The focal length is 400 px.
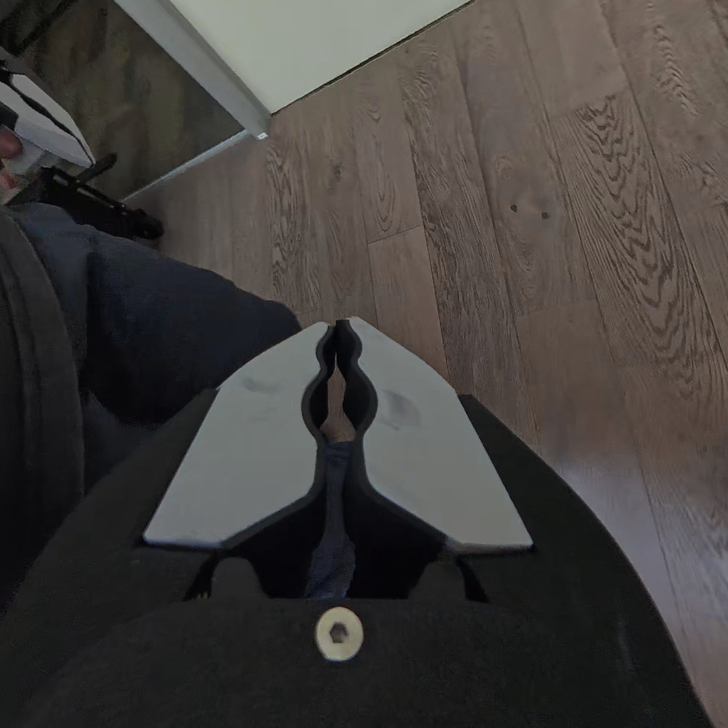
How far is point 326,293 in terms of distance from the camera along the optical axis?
1178 mm

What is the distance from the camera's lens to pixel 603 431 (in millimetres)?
843

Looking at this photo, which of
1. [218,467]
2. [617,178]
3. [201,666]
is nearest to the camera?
[201,666]

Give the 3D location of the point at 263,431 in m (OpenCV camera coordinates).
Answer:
(-0.021, 0.014, 0.083)

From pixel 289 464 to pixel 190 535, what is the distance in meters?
0.02

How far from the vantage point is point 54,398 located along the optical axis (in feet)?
0.69

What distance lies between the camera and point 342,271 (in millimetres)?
1164

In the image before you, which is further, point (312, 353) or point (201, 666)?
point (312, 353)

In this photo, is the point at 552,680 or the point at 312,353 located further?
the point at 312,353

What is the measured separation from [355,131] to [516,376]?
884 mm

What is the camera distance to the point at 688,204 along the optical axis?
0.84m

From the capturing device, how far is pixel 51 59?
2270mm

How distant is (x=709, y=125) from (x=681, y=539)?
81.2 centimetres

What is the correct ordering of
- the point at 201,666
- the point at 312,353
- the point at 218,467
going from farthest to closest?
1. the point at 312,353
2. the point at 218,467
3. the point at 201,666

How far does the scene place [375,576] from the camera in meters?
0.29

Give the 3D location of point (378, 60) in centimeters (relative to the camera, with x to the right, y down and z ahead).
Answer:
(3.9, -94.5, 123.1)

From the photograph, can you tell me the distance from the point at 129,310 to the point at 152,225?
4.667 feet

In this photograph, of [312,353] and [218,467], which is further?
[312,353]

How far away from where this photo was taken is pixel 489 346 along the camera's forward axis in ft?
3.15

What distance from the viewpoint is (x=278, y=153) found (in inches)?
53.25

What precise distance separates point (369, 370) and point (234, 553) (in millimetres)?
53

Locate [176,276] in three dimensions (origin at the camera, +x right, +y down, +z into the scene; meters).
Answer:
(-0.172, -0.079, 0.354)

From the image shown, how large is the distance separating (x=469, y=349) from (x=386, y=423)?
0.92 meters
